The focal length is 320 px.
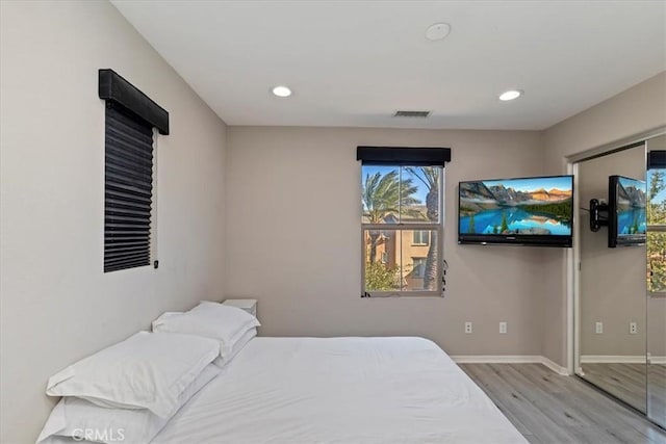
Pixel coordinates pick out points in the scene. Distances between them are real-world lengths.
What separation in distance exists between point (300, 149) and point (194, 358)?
251cm

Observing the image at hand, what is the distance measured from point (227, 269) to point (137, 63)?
2.22 m

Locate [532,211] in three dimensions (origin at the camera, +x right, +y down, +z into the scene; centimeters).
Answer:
(201, -10, 324)

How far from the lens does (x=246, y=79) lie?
248cm

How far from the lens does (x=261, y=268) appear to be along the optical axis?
3564 mm

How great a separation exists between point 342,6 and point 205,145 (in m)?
1.82

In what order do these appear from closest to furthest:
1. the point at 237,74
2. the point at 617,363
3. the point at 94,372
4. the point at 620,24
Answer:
the point at 94,372 < the point at 620,24 < the point at 237,74 < the point at 617,363

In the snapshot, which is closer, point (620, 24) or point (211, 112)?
point (620, 24)

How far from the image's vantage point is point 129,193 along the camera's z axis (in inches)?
72.7

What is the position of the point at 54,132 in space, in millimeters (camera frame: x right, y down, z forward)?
(-1135, -365, 1313)

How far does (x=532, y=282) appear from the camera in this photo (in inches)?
144

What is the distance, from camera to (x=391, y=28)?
1.85m

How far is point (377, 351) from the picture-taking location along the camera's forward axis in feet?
7.52

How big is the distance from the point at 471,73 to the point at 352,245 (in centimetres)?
201

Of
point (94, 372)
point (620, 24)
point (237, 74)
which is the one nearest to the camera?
point (94, 372)

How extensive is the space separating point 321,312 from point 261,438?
2.24 m

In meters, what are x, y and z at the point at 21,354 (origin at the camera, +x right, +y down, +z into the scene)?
(-1.13, 0.48, 1.17)

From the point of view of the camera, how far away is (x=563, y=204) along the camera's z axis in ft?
10.1

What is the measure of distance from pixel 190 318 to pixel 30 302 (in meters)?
0.96

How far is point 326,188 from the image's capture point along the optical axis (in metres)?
3.60

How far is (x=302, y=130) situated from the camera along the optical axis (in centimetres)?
360

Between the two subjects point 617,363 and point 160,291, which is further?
point 617,363

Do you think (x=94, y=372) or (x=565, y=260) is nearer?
(x=94, y=372)
